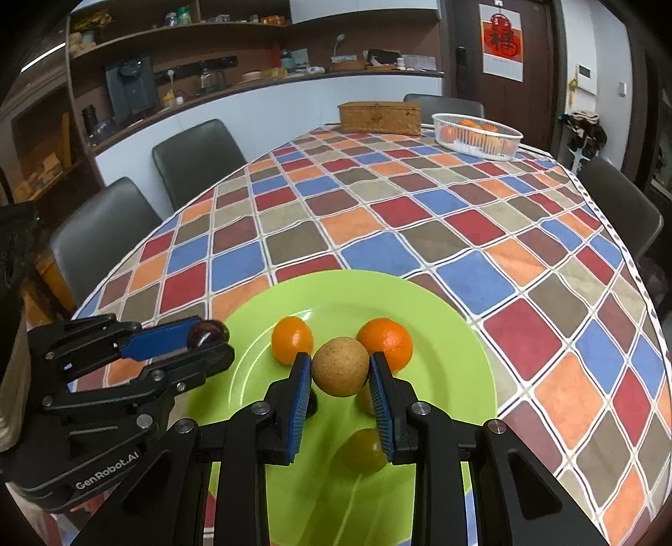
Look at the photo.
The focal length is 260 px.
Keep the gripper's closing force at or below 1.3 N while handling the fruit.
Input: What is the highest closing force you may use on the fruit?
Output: 1.3 N
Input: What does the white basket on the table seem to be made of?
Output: It seems to be made of plastic.
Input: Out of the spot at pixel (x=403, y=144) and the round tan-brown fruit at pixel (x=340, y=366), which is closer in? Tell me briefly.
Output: The round tan-brown fruit at pixel (x=340, y=366), I think.
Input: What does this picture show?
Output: Black gripper jaws with blue inner pads are around a round tan-brown item above a green plate of small fruit on a colourful checked tabletop.
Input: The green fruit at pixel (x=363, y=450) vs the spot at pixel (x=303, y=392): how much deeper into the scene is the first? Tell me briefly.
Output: Roughly 0.030 m farther from the camera.
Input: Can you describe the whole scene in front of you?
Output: A table with a multicoloured checked covering fills most of the view, with a green plate of small round fruit near you and a woven box and a white basket at the far end. Dark chairs stand around the table, and behind it are a curved white counter, brown shelves and a dark door with a red picture on it. Black gripper parts reach in from the left and bottom.
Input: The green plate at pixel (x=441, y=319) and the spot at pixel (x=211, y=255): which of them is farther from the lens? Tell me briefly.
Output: The spot at pixel (x=211, y=255) is the more distant one.
